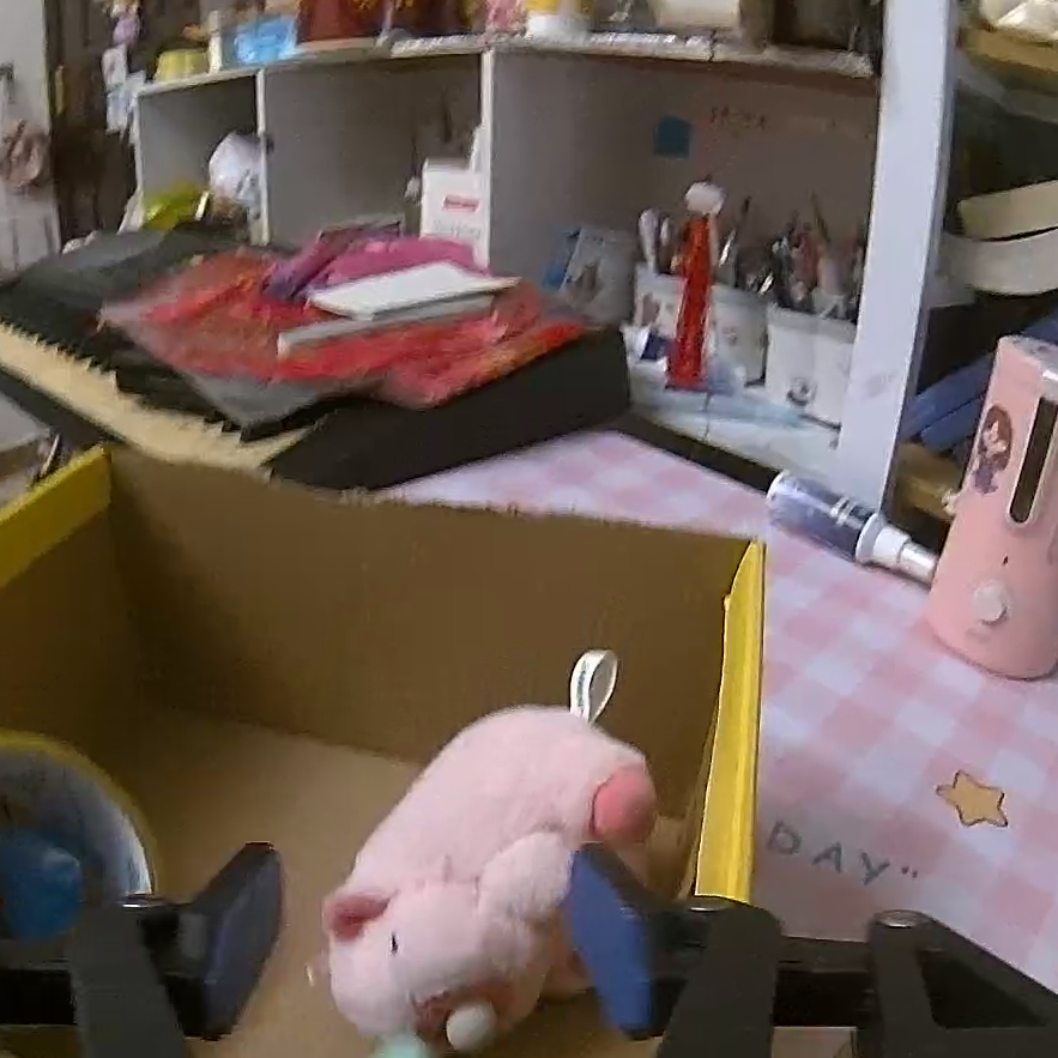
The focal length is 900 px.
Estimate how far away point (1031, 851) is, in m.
0.302
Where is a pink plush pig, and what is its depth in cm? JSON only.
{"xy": [448, 943], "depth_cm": 21.9}
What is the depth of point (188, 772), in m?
0.344
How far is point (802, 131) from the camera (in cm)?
70.0
